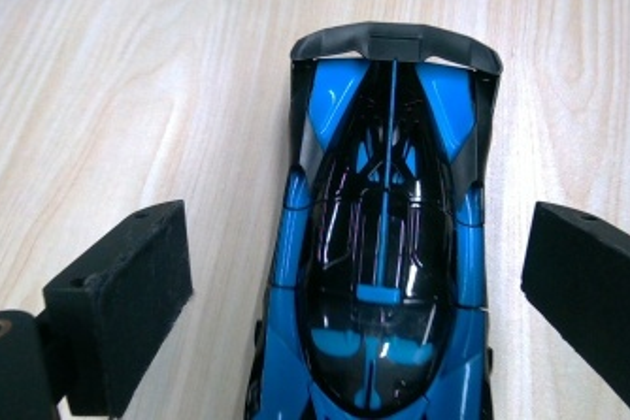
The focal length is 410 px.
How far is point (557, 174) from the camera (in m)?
0.15
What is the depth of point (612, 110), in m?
0.16
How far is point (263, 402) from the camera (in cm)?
10.6
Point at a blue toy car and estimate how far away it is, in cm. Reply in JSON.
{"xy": [372, 339], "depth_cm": 10.5}
